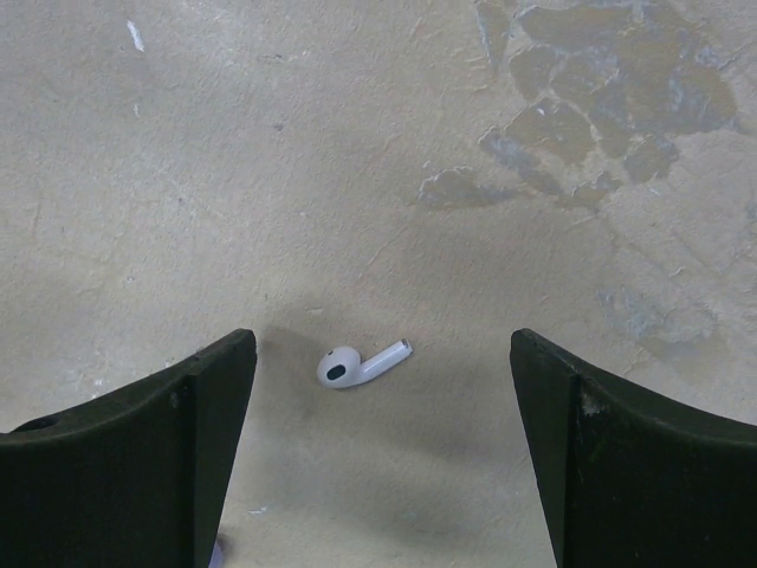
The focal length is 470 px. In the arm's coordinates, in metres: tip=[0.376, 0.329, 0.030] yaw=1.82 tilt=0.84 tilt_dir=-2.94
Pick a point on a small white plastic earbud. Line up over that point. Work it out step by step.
Small white plastic earbud: at (340, 369)
Spot straight below the gripper: (381, 332)
Offset right in the image ≈ -0.015 m
Offset up in the image ≈ -0.014 m
Image right, in the arm's axes = (cos(yaw), sin(yaw)) = (cos(1.82), sin(1.82)) = (-0.247, 0.969)
Image up, in the arm's axes = (-sin(yaw), cos(yaw)) = (-0.969, -0.247)
Move = offset right × image right + offset up × image up = -0.015 × (-0.247, 0.969) + (-0.014) × (-0.969, -0.247) = (0.017, -0.011) m
New position = tip + move = (0.376, 0.329) + (0.017, -0.011) = (0.393, 0.318) m
Distance to move = √(0.017² + (-0.011)²) = 0.02025 m
Lined up before moving (within 0.02 m)? 0.02025 ≥ 0.02, so no
